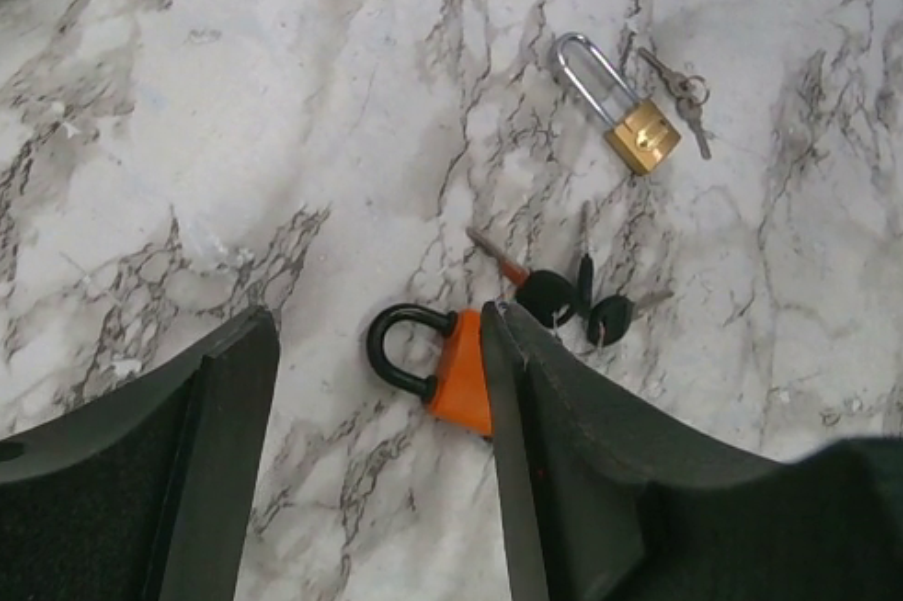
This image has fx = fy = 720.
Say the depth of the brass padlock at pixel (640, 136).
~32.8 centimetres
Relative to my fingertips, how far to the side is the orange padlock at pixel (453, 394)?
2.2 centimetres to the right
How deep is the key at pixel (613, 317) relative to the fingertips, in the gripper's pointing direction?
~8.2 centimetres
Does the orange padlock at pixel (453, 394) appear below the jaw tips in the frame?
Yes
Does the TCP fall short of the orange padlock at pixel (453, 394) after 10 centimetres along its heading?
No
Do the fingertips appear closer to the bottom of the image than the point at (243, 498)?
No
